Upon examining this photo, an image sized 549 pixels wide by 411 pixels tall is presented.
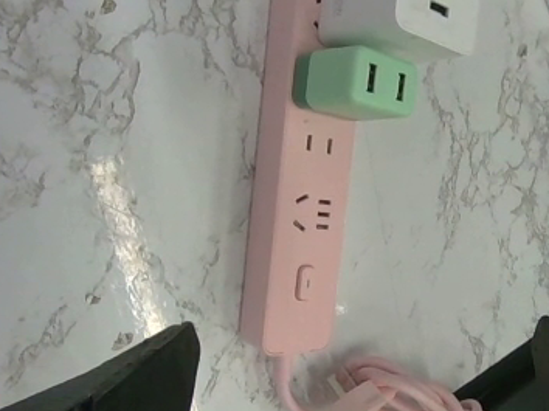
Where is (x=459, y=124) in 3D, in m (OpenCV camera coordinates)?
(0.126, -0.055, 0.405)

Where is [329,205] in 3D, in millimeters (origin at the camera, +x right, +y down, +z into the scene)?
(29, 0, 318)

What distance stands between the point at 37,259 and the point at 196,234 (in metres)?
0.072

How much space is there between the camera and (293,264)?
0.309m

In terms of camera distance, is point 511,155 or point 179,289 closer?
point 179,289

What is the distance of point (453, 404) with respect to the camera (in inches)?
14.38

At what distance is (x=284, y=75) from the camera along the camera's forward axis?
30.3 cm

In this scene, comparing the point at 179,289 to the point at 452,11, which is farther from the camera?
the point at 179,289

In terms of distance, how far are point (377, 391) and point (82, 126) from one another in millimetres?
203

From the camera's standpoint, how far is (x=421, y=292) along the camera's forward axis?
0.398 m

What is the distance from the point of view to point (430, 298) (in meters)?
0.403

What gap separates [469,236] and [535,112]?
116mm

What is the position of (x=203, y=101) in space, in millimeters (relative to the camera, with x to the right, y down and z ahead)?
(-33, -50, 309)

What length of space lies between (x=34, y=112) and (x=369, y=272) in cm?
20.2

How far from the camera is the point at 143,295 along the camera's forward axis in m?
0.299

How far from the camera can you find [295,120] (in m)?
0.303

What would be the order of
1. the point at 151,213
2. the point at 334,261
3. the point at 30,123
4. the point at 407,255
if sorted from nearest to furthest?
1. the point at 30,123
2. the point at 151,213
3. the point at 334,261
4. the point at 407,255

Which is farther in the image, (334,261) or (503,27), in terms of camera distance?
(503,27)

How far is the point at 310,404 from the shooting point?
1.166 ft

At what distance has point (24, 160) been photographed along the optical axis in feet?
0.884

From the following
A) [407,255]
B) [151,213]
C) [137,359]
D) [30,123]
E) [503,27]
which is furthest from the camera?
[503,27]

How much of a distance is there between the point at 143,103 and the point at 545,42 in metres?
0.317

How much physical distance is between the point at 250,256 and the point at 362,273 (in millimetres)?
85
